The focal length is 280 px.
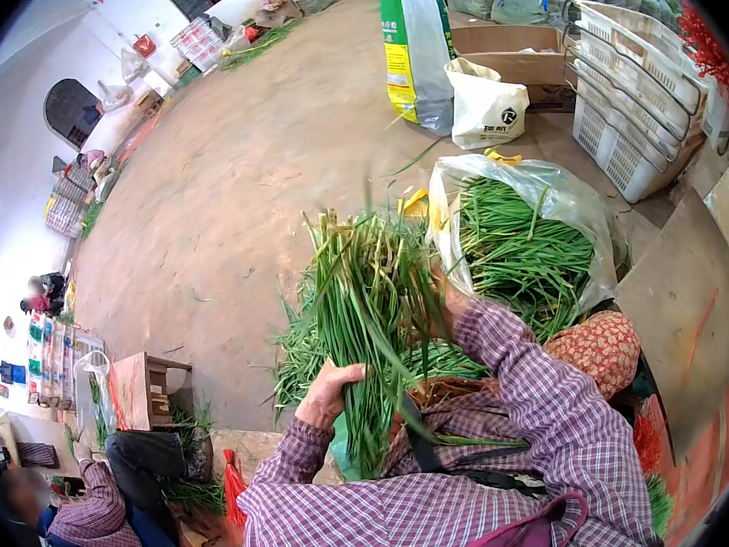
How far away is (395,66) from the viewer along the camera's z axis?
2.540 feet

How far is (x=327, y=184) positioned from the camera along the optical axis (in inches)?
45.29

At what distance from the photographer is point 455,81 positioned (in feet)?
2.493

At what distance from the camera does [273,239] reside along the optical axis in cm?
113.9

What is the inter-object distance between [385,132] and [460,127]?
35.5 cm

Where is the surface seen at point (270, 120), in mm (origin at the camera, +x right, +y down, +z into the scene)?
(-594, -978, 1522)

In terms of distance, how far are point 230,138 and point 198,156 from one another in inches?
14.14

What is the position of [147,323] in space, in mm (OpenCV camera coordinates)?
(-1279, 293, 1274)

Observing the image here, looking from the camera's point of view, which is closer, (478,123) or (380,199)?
(478,123)

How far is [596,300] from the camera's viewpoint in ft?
1.729

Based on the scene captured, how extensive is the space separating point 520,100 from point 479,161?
0.269m

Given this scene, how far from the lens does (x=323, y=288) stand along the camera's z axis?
326 millimetres

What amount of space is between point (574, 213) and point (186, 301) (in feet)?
5.066

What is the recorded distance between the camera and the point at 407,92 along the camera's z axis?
0.884 metres

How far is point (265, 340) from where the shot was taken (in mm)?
953

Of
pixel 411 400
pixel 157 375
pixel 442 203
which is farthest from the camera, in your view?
pixel 157 375

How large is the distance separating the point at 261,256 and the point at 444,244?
759mm

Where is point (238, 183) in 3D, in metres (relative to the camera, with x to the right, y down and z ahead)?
(-0.701, -0.500, 1.397)

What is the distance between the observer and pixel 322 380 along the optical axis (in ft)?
1.135

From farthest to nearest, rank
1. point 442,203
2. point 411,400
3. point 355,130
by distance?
point 355,130 > point 442,203 > point 411,400

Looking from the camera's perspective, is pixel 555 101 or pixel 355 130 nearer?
pixel 555 101

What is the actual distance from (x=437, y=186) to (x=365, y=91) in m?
0.974

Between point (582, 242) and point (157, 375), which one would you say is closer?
point (582, 242)
